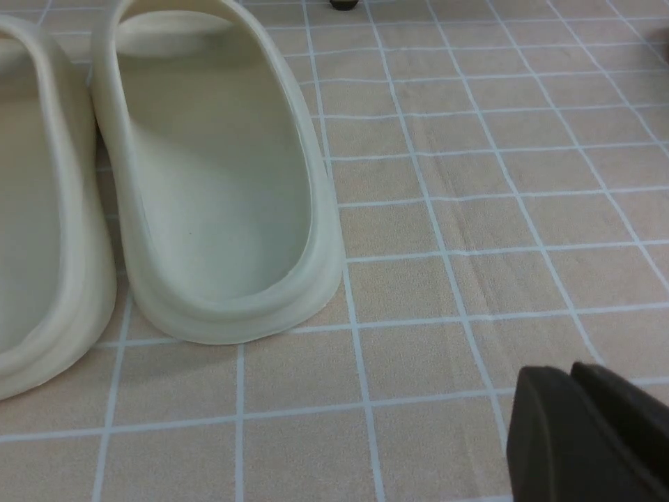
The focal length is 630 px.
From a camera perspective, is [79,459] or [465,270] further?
[465,270]

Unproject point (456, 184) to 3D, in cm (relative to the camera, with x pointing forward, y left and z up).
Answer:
(33.8, -6.5, 3.5)

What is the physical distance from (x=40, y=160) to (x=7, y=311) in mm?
90

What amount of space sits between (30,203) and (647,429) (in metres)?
0.277

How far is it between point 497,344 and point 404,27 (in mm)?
288

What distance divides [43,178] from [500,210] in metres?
0.226

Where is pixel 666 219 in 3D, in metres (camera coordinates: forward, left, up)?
(0.322, -0.167, 0.016)

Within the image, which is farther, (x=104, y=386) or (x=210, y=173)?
(x=210, y=173)

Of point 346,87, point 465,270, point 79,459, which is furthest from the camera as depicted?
point 346,87

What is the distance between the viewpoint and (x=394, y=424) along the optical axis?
235 millimetres

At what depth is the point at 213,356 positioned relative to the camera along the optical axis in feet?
0.835

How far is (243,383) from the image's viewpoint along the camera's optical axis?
0.806ft

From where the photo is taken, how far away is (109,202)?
316mm

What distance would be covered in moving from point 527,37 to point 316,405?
1.118 ft

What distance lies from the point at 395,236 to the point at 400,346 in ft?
0.216

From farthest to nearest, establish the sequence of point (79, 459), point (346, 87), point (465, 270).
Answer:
point (346, 87)
point (465, 270)
point (79, 459)

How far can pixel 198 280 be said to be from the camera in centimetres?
26.4

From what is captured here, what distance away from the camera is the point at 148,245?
0.255m

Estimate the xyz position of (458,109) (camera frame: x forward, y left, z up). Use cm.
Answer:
(39.1, -7.6, 8.7)

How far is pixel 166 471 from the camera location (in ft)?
0.721

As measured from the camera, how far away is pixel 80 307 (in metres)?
0.242

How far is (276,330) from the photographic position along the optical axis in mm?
258
